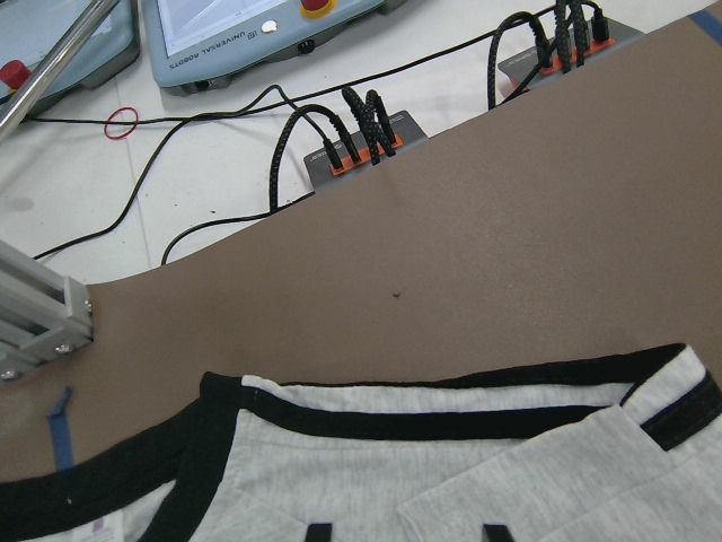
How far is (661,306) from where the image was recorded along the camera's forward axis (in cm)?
22.3

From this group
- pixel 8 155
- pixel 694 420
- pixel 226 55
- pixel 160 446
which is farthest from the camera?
pixel 8 155

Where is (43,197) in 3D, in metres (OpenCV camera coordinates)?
(-0.314, -0.071, 0.513)

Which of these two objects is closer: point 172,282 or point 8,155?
point 172,282

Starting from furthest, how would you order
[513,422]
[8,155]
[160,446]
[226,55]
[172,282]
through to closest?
[8,155] > [226,55] > [172,282] > [160,446] > [513,422]

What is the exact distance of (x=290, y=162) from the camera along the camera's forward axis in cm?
45.3

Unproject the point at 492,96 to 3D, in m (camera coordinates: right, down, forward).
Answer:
(0.086, -0.115, 0.347)

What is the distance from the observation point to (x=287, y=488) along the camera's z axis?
0.223 meters

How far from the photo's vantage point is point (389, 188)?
11.28 inches

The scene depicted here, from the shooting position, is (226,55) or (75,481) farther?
(226,55)

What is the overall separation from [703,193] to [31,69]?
630mm

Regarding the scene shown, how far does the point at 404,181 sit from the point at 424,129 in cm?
16.2

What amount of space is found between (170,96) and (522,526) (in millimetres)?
505

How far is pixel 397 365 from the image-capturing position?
0.240 meters

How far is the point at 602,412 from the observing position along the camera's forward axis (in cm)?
18.7

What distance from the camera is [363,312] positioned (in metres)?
0.256

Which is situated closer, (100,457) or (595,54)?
(100,457)

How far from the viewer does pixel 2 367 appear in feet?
0.891

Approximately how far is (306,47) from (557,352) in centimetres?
39.0

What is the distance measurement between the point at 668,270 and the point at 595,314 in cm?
3.8

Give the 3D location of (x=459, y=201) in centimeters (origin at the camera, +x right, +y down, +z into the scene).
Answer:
(5.1, -3.5, 27.2)

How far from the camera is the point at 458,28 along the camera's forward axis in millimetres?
474

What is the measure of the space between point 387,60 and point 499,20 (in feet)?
0.344
